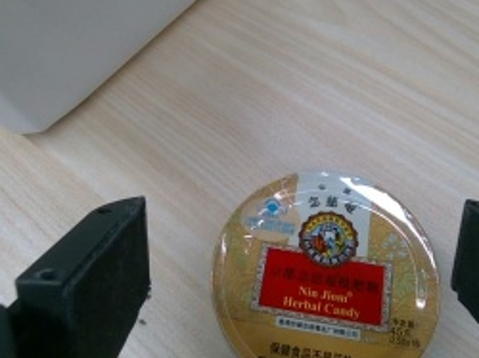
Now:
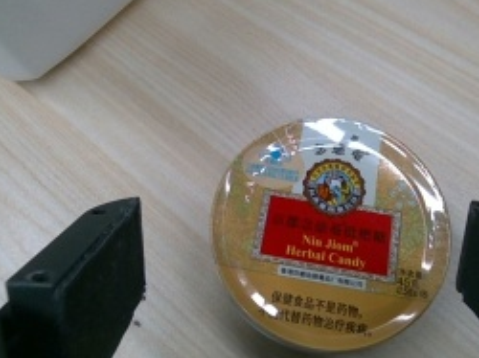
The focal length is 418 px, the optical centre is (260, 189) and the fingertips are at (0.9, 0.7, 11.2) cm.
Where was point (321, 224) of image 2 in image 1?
[317, 275]
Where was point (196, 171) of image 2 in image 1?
[196, 220]
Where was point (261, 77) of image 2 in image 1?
[258, 128]
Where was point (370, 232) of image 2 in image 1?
[363, 283]
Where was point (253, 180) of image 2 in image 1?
[251, 234]
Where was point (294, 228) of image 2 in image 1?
[290, 280]
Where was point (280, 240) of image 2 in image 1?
[278, 291]
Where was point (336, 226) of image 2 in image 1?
[331, 278]
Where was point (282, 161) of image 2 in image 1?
[279, 214]
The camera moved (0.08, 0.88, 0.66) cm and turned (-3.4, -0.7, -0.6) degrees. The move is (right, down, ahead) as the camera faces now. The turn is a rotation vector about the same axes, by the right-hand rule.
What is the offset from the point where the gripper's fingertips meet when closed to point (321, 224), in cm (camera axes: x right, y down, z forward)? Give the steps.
In image 1: (317, 275)
Lens distortion: small
Without the rotation = (317, 275) rotated by (3.4, 0.7, 0.6) degrees = (321, 250)
Shift in y = 250 − 224 = 26 px
Pixels from centre = 250 − 189 = 61 px
Depth = (focal length × move down − pixels from centre × move ahead) / shift = (418 × 0.88 − 61 × 0.66) / 26 = (367.84 − 40.26) / 26 = 327.58 / 26 = 12.6 cm
Right of the camera = (x − centre x) × depth / focal length = (321 − 260) × 12.6 / 418 = 1.8 cm
Down from the camera = (y − centre y) × depth / focal length = (224 − 189) × 12.6 / 418 = 1.1 cm
From the fingertips = (right, down, depth) − fingertips = (1.8, 1.1, 12.6) − (0.9, 0.7, 11.2) = (0.9, 0.4, 1.4) cm
Between the fingers? maybe
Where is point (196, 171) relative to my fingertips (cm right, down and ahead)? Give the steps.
In image 1: (196, 220)
Lens distortion: small
Without the rotation = (196, 220) rotated by (3.4, 0.7, 0.6) degrees = (201, 194)
Shift in y = 194 − 171 = 23 px
Pixels from centre = 194 − 189 = 5 px
Depth = (focal length × move down − pixels from centre × move ahead) / shift = (418 × 0.88 − 5 × 0.66) / 23 = (367.84 − 3.3) / 23 = 364.54 / 23 = 15.8 cm
Right of the camera = (x − centre x) × depth / focal length = (196 − 260) × 15.8 / 418 = -2.4 cm
Down from the camera = (y − centre y) × depth / focal length = (171 − 189) × 15.8 / 418 = -0.7 cm
From the fingertips = (right, down, depth) − fingertips = (-2.4, -0.7, 15.8) − (0.9, 0.7, 11.2) = (-3.3, -1.4, 4.6) cm
Between the fingers? no
